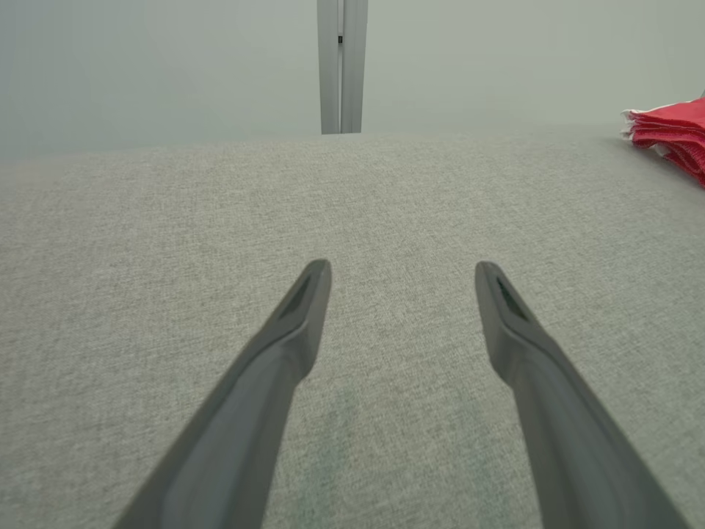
[request] Give me the depth of the grey metal post at <341, 67>. Measure in m. Roughly is fine. Tell me briefly.
[reply] From the viewpoint of this photo, the grey metal post at <341, 67> is 0.59 metres away.
[request] Tell me the distance from the viewpoint to the spot at <282, 213>. Measure in m. Roughly is fine. Tell me briefly.
[reply] The estimated depth of the spot at <282, 213> from the camera is 0.23 metres.
[request] Can you tell how far the spot at <239, 19> is from the camera? Measure in m. Roughly is fine. Tell me briefly.
[reply] The estimated depth of the spot at <239, 19> from the camera is 0.51 metres.
[request] How far from the camera would you say the spot at <703, 84> is? Measure in m. Roughly is fine. Tell me briefly.
[reply] The spot at <703, 84> is at a depth of 0.81 metres.
